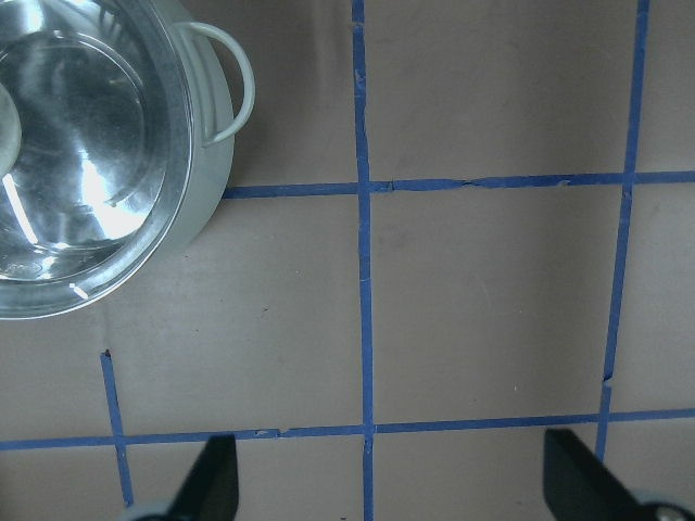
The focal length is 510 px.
Which is the more distant of pixel (450, 126) and pixel (445, 418)? Reply in plain English. Pixel (445, 418) is more distant.
How far does pixel (175, 45) lie from the point of view of this shot? [centimetres] Roughly is fine. Reply in plain English. It's 29 centimeters away.
Tell me how far into the scene pixel (41, 85) sits, measured from the camera. [centimetres] Roughly is fine. Reply in plain English. Maybe 38 centimeters.
Straight-line distance, pixel (455, 213) to pixel (312, 218)? [centimetres] Roughly is fine. Reply in plain English. It comes to 13 centimeters.
How far is pixel (455, 213) from where the picture was taken? [centimetres] Roughly is fine. Reply in plain English. Maybe 45 centimeters.
Work out how far pixel (450, 126) is from pixel (175, 45). [centimetres] Roughly is fine. Reply in plain English. approx 23 centimeters
